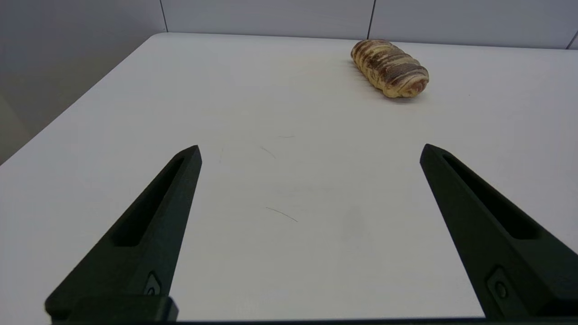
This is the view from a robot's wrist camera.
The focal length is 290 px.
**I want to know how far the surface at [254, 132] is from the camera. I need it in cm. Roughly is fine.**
The camera is 34 centimetres from the surface at [254, 132].

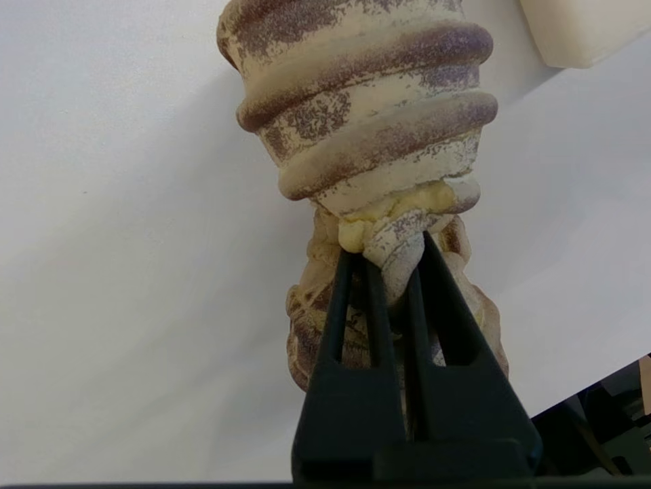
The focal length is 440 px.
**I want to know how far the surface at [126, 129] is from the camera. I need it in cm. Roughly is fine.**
The camera is 16 centimetres from the surface at [126, 129].

